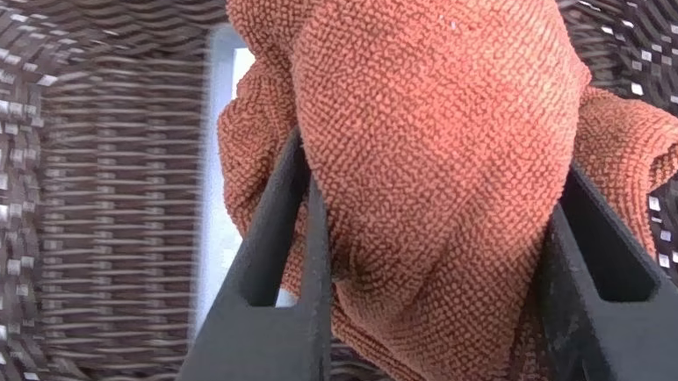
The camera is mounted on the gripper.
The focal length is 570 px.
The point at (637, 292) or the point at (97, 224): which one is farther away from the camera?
point at (97, 224)
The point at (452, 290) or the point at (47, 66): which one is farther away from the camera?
point at (47, 66)
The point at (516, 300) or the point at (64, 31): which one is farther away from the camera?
point at (64, 31)
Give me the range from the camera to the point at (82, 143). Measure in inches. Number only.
9.3
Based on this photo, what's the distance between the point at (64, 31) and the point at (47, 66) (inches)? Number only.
0.7
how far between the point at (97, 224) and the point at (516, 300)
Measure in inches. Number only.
7.2
